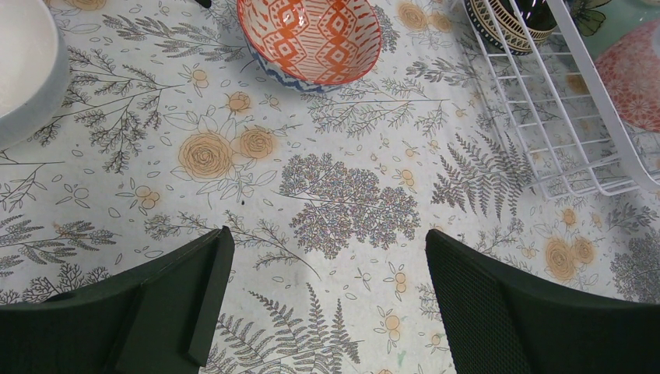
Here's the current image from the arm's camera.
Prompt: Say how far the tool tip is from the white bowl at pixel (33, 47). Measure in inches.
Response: 7.9

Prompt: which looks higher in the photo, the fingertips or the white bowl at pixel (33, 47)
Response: the white bowl at pixel (33, 47)

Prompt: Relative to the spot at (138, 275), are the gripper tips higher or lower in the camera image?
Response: higher

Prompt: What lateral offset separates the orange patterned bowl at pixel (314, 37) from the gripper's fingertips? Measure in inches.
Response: left: 0.5

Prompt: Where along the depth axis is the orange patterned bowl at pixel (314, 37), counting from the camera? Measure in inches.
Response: 12.2

